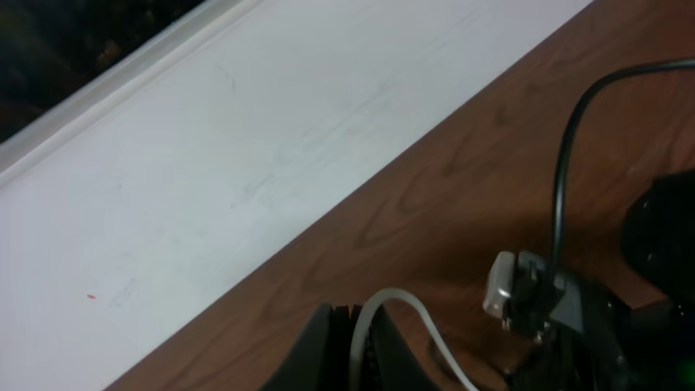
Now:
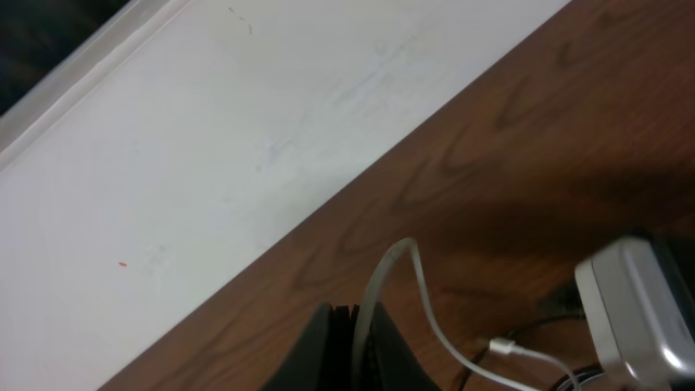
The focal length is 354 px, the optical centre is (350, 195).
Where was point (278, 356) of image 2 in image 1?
[244, 387]
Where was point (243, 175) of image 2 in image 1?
[218, 211]
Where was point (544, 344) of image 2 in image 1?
[487, 362]
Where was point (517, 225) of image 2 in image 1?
[464, 257]
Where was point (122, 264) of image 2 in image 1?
[90, 296]
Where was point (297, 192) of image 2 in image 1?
[267, 228]
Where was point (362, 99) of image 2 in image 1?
[329, 145]
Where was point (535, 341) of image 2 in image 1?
[480, 359]
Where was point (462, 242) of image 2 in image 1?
[417, 274]
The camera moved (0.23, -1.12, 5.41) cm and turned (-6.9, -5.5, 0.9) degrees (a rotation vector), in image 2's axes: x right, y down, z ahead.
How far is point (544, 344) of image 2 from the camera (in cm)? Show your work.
Match in image 1: (487, 362)
Lens distortion: small
Corrected for the turn = (487, 362) rotated by (6.9, 5.5, -0.9) degrees = (522, 316)
Disparity in y = 316 - 344 = -28 px
Pixels from centre = 316 - 195 = 121 px
Depth = (focal length * move down - pixels from centre * move ahead) / disparity = (354 * (-1.12) - 121 * 5.41) / (-28) = (-396.48 - 654.61) / (-28) = -1051.09 / (-28) = 37.5 cm
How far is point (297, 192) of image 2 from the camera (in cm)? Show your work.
Match in image 1: (267, 228)
Lens distortion: small
Corrected for the turn = (267, 228) rotated by (6.9, 5.5, -0.9) degrees = (303, 186)
Disparity in x = 303 - 297 = 6 px, too small to triangulate
Depth ≈ 57.7 cm
